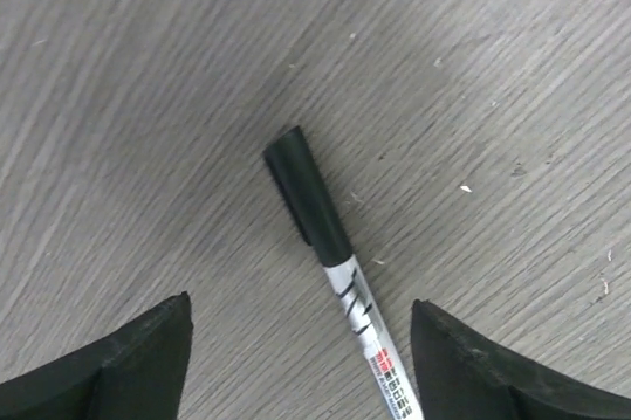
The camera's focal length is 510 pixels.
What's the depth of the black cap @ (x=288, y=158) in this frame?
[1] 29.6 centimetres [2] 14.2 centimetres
2
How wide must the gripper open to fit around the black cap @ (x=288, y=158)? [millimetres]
13 millimetres
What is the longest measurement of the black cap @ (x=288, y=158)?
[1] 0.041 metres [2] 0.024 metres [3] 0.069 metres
1
